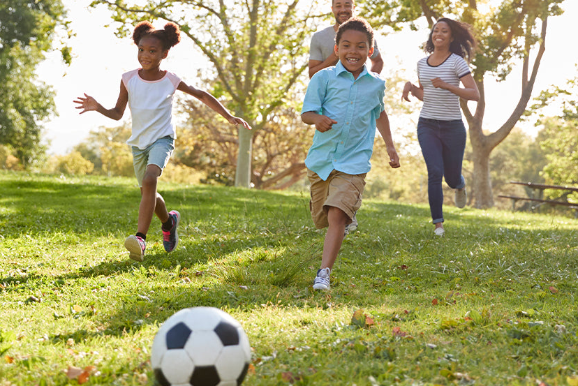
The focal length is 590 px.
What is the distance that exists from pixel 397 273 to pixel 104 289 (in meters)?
2.68

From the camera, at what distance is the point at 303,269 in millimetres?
5388

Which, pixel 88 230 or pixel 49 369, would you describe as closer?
pixel 49 369

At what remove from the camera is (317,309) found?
4240 mm

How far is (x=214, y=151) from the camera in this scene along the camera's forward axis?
32.4 meters

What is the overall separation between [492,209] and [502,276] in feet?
37.0

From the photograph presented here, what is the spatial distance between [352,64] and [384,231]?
3.42 metres

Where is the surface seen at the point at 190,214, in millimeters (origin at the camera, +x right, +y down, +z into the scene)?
(-1466, 320, 8810)

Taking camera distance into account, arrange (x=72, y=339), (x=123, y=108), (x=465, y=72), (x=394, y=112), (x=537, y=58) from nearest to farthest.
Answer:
(x=72, y=339), (x=123, y=108), (x=465, y=72), (x=537, y=58), (x=394, y=112)

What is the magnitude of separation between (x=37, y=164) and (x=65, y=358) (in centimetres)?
3887

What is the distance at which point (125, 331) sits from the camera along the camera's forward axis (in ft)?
12.0

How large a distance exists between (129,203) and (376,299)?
21.6 ft

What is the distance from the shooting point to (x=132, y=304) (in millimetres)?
4246

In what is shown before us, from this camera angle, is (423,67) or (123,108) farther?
(423,67)

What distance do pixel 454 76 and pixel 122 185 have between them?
8403mm

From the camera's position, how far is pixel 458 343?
3.45 meters

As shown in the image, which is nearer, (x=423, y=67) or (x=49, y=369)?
(x=49, y=369)

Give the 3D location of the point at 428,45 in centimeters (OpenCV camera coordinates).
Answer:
(183, -192, 772)

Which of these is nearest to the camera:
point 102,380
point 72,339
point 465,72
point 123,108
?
point 102,380

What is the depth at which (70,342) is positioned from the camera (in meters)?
3.45

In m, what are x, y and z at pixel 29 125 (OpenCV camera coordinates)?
(-16.63, -4.30, 37.84)

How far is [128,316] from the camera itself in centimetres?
401

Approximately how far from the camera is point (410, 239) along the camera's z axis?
7.23 meters
